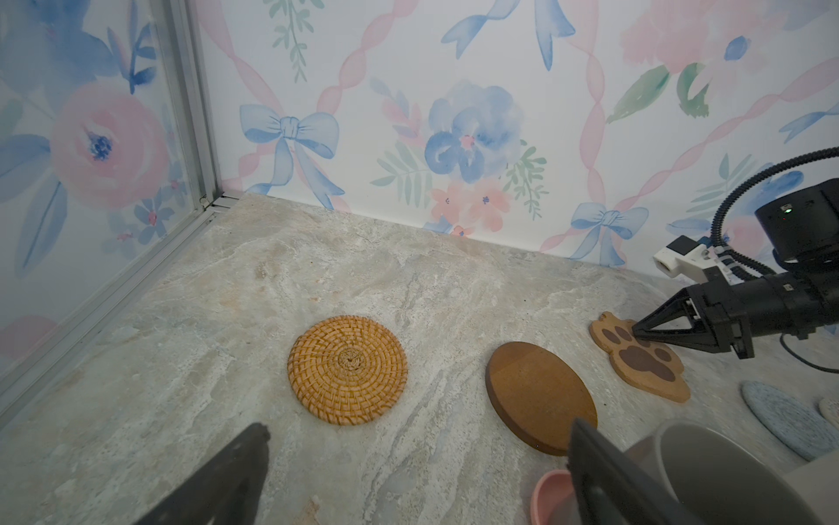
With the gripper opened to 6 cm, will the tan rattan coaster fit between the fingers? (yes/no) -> no
